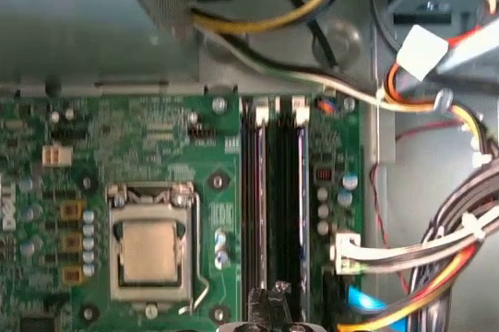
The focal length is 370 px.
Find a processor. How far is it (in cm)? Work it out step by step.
Pixel: (149, 251)
Edges: (148, 220), (148, 282)
Apparent size = 282 - 220 = 62 px
True size ≈ 3.4 cm
Depth = focal length * true size / apparent size = 370 * 3.4 / 62 = 20.3 cm
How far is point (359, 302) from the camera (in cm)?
17.5
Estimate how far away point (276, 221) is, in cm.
20.1
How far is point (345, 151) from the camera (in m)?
0.206
